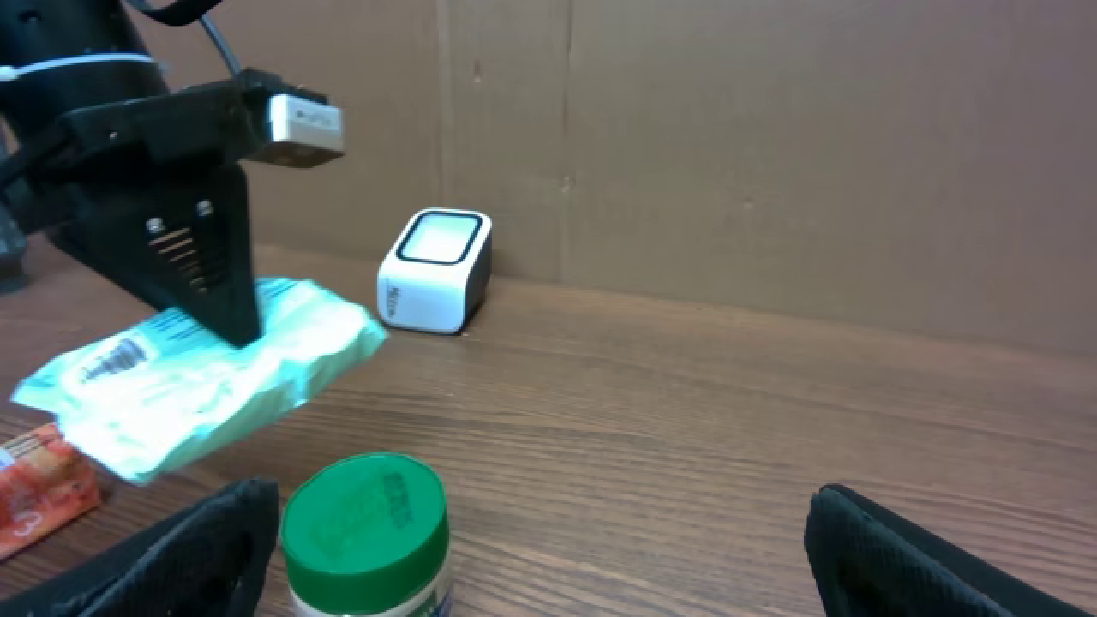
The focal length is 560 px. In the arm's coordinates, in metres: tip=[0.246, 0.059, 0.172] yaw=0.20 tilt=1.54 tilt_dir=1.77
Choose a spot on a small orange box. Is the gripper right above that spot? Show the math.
Small orange box: pixel (47, 473)
Where the gripper would land: below the image
Gap right in the image ≈ -0.269 m
Gap up in the image ≈ 0.158 m
Image right, in the arm's axes = (cos(yaw), sin(yaw)) = (cos(0.20), sin(0.20)) = (0.980, 0.199)
Image up, in the arm's axes = (-sin(yaw), cos(yaw)) = (-0.199, 0.980)
Move = gap right × image right + gap up × image up = -0.269 × (0.980, 0.199) + 0.158 × (-0.199, 0.980) = (-0.295, 0.101) m
Goal = tip + move = (0.246, 0.059) + (-0.295, 0.101) = (-0.049, 0.160) m
Length of the move = √((-0.295)² + 0.101²) = 0.312 m
Lined up (within 0.02 m)? 0.312 ≥ 0.02, so no
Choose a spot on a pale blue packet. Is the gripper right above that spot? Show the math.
Pale blue packet: pixel (158, 393)
Where the gripper would land: below the image
Gap right in the image ≈ -0.145 m
Gap up in the image ≈ 0.101 m
Image right, in the arm's axes = (cos(yaw), sin(yaw)) = (cos(0.20), sin(0.20)) = (0.980, 0.199)
Image up, in the arm's axes = (-sin(yaw), cos(yaw)) = (-0.199, 0.980)
Move = gap right × image right + gap up × image up = -0.145 × (0.980, 0.199) + 0.101 × (-0.199, 0.980) = (-0.162, 0.070) m
Goal = tip + move = (0.246, 0.059) + (-0.162, 0.070) = (0.084, 0.129) m
Length of the move = √((-0.162)² + 0.070²) = 0.176 m
Lined up (within 0.02 m)? 0.176 ≥ 0.02, so no
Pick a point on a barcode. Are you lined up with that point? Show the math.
Barcode: pixel (127, 353)
Where the gripper would land: below the image
Gap right in the image ≈ -0.163 m
Gap up in the image ≈ 0.114 m
Image right, in the arm's axes = (cos(yaw), sin(yaw)) = (cos(0.20), sin(0.20)) = (0.980, 0.199)
Image up, in the arm's axes = (-sin(yaw), cos(yaw)) = (-0.199, 0.980)
Move = gap right × image right + gap up × image up = -0.163 × (0.980, 0.199) + 0.114 × (-0.199, 0.980) = (-0.182, 0.079) m
Goal = tip + move = (0.246, 0.059) + (-0.182, 0.079) = (0.064, 0.138) m
Length of the move = √((-0.182)² + 0.079²) = 0.198 m
Lined up (within 0.02 m)? 0.198 ≥ 0.02, so no
